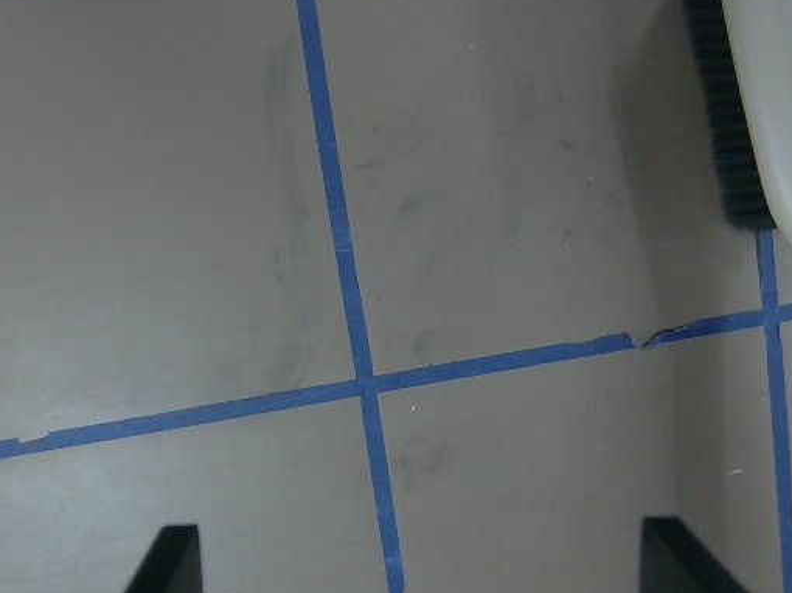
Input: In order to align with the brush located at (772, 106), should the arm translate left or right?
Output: right
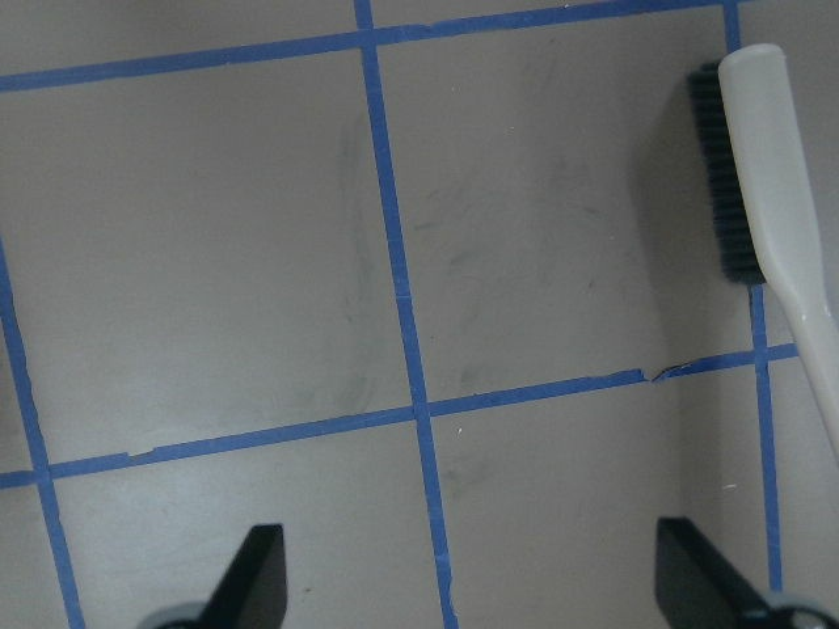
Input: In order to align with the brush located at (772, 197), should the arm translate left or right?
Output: right
